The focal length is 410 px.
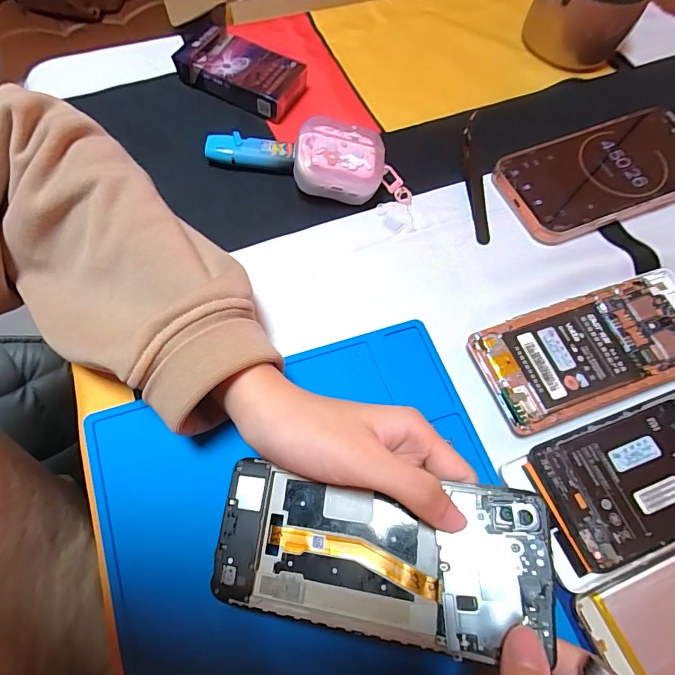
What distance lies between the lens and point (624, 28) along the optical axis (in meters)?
0.414

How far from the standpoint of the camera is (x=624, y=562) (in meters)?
0.231

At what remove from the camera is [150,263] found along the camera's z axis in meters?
0.222

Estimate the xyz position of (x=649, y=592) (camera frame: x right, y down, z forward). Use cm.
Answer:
(16.8, 14.1, 23.0)

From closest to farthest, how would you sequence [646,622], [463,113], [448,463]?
[448,463], [646,622], [463,113]

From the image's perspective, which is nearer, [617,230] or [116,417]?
[116,417]

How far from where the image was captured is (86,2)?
0.833m

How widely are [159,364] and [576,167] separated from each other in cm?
34.7

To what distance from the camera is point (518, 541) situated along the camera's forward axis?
175mm

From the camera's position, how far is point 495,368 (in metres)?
0.272

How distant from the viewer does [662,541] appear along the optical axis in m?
0.240

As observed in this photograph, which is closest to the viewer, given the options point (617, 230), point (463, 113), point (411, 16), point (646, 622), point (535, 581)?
point (535, 581)

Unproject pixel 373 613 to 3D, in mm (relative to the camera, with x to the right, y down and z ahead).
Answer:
(15, 124, 172)

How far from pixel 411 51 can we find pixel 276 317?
0.974 ft

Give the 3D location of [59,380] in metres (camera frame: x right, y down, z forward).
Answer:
(-0.350, 0.055, 0.468)

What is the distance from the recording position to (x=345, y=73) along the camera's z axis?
0.393m

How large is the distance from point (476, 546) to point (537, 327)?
6.41 inches

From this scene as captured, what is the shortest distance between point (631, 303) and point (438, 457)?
0.647 ft

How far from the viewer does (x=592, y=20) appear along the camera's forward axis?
0.406 metres

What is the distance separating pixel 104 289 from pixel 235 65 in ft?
0.788

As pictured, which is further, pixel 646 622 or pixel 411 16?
pixel 411 16

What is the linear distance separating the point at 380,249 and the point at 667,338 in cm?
19.5

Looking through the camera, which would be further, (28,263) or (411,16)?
(411,16)
